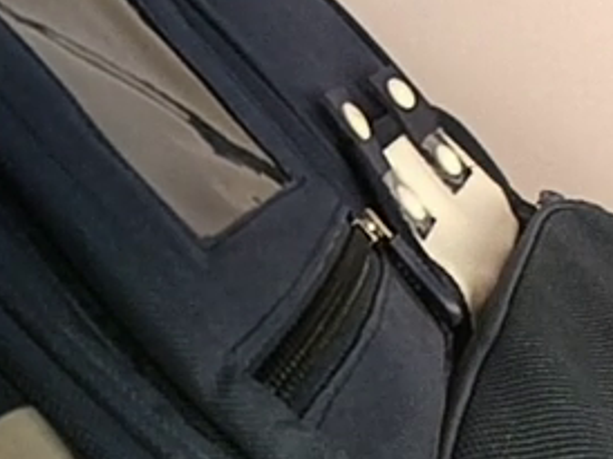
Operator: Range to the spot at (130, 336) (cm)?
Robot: 10.4 cm
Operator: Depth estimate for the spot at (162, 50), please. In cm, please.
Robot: 18.7 cm
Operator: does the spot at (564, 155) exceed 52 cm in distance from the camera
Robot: yes
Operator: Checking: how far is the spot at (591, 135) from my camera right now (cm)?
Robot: 73.6 cm
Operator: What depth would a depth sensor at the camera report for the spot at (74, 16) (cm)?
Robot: 16.6 cm
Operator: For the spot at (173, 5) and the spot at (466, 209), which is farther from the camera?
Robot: the spot at (466, 209)
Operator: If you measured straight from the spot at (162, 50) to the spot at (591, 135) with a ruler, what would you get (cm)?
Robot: 64.3 cm
